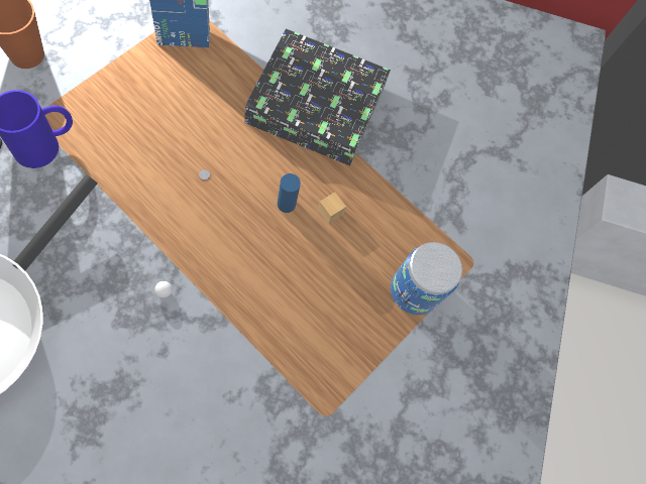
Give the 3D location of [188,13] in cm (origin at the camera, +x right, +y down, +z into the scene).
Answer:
(-22.6, -38.3, 108.1)

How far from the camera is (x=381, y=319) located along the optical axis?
1023 millimetres

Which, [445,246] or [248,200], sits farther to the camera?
[248,200]

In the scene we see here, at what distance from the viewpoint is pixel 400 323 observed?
102.5cm

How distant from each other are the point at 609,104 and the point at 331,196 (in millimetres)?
962

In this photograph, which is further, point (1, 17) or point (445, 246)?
point (1, 17)

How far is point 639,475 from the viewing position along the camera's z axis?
1.908 meters

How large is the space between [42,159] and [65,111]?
9.3 cm

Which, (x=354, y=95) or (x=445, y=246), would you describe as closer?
(x=445, y=246)

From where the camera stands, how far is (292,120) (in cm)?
106.7

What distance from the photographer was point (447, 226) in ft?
3.599

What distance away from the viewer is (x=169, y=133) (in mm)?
1094

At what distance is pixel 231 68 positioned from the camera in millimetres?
1157

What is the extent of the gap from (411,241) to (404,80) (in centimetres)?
31.6

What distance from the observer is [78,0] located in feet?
3.836

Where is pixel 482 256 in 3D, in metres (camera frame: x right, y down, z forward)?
(0.263, 0.024, 1.085)

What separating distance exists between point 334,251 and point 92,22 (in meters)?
0.608

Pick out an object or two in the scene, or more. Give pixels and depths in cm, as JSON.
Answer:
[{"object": "cup", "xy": [12, 19], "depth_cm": 107.4}, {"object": "cylinder", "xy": [288, 193], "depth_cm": 99.9}]
